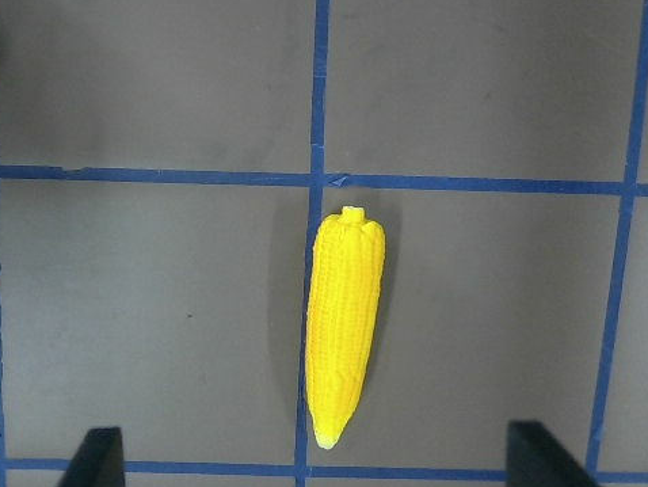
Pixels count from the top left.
| the corn width across | 4.6 cm |
| approx. length of the corn | 18.3 cm |
